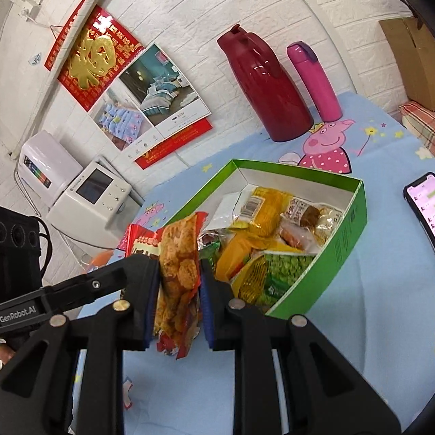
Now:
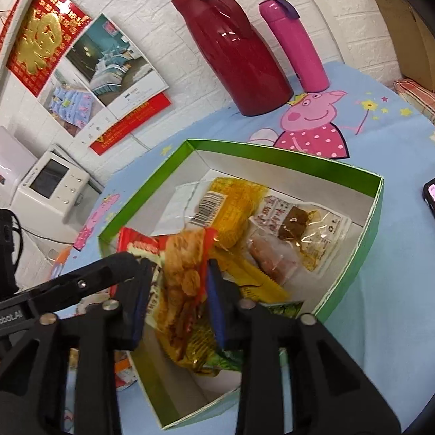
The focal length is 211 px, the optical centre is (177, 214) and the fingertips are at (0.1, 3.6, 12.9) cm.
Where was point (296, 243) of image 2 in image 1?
[312, 229]
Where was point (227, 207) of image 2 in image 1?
[265, 206]
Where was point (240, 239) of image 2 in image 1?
[274, 229]
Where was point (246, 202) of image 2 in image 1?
[278, 204]
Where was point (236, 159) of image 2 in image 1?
[270, 174]
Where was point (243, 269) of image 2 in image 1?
[277, 245]
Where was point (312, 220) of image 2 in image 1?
[322, 214]
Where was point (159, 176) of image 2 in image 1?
[208, 188]
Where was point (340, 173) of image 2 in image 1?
[340, 181]
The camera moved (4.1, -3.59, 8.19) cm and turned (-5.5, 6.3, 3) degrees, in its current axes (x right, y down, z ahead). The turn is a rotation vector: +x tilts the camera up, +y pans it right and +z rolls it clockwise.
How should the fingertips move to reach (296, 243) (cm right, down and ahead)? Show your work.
In image 1: (312, 229)
Lens distortion: large, but it mostly cancels out here
Corrected for the turn = (312, 229) rotated by (5.5, -6.3, -3) degrees = (281, 202)
Disparity in y = 202 − 243 = -41 px
Pixels from centre = 202 − 214 = -12 px
Depth = (focal length × move down − pixels from centre × move ahead) / disparity = (211 × (-3.59) − (-12) × 8.19) / (-41) = (-757.49 − (-98.28)) / (-41) = -659.21 / (-41) = 16.1 cm
Right of the camera ≈ 10.4 cm
Down from the camera ≈ 2.6 cm
Offset = (right, down, depth) − fingertips = (10.4, 2.6, 16.1) − (0.1, 3.6, 12.9) = (10.3, -1.0, 3.2) cm
Would closing now pinch that exact spot? no
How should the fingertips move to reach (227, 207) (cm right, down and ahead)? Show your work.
In image 1: (265, 206)
Lens distortion: small
Corrected for the turn = (265, 206) rotated by (5.5, -6.3, -3) degrees = (238, 182)
Disparity in y = 182 − 207 = -25 px
Pixels from centre = 182 − 214 = -32 px
Depth = (focal length × move down − pixels from centre × move ahead) / disparity = (211 × (-3.59) − (-32) × 8.19) / (-25) = (-757.49 − (-262.08)) / (-25) = -495.41 / (-25) = 19.8 cm
Right of the camera = (x − centre x) × depth / focal length = (227 − 177) × 19.8 / 211 = 4.7 cm
Down from the camera = (y − centre y) × depth / focal length = (207 − 214) × 19.8 / 211 = -0.7 cm
Offset = (right, down, depth) − fingertips = (4.7, -0.7, 19.8) − (0.1, 3.6, 12.9) = (4.6, -4.3, 6.9) cm
Would closing now pinch that exact spot? no
